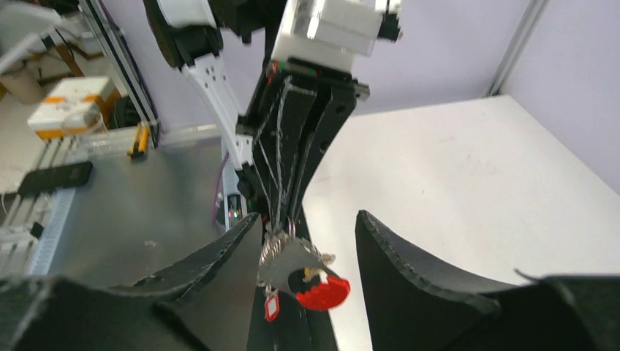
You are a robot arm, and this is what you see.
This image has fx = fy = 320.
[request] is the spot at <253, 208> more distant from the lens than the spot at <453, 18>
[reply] no
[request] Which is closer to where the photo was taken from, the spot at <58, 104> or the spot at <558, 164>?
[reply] the spot at <558, 164>
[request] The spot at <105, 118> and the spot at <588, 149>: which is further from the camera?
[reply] the spot at <105, 118>
